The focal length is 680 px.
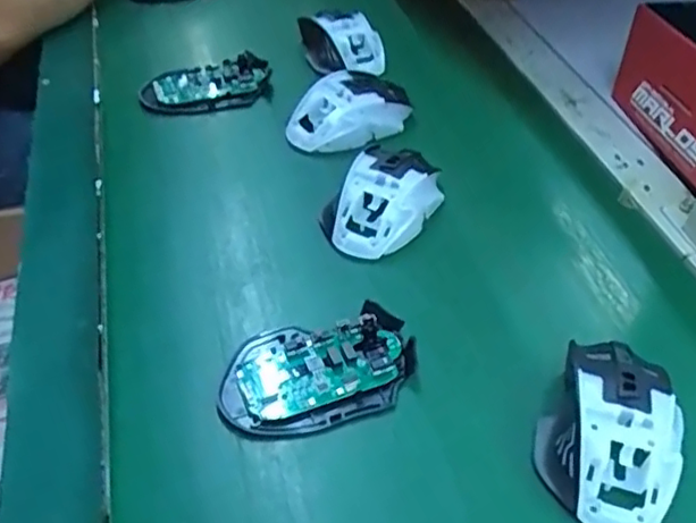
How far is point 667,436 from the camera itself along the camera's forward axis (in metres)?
0.348

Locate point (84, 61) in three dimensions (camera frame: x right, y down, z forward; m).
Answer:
(-0.245, -0.186, 0.636)

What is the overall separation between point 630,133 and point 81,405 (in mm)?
491

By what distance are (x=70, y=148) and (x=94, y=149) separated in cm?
1.9

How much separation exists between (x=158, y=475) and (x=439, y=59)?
482 millimetres

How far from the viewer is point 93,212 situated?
1.647 feet

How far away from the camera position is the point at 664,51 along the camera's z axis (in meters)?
0.551

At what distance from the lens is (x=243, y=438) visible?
37.3cm

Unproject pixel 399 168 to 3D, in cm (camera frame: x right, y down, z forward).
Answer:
(3.7, -6.7, 49.0)

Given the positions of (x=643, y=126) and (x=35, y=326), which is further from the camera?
(x=643, y=126)

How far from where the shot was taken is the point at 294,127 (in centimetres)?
56.6

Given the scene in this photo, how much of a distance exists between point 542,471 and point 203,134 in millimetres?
383

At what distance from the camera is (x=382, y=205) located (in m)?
0.478

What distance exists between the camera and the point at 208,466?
360mm

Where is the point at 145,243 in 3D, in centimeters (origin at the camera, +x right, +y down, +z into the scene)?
(-14.7, -1.3, 49.4)

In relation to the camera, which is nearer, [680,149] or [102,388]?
[102,388]

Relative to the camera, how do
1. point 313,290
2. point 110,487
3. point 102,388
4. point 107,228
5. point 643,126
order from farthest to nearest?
1. point 643,126
2. point 107,228
3. point 313,290
4. point 102,388
5. point 110,487

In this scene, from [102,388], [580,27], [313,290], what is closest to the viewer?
[102,388]

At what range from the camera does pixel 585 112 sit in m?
0.616

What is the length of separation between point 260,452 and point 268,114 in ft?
1.076

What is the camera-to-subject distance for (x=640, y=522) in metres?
0.336

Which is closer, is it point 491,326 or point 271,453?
point 271,453
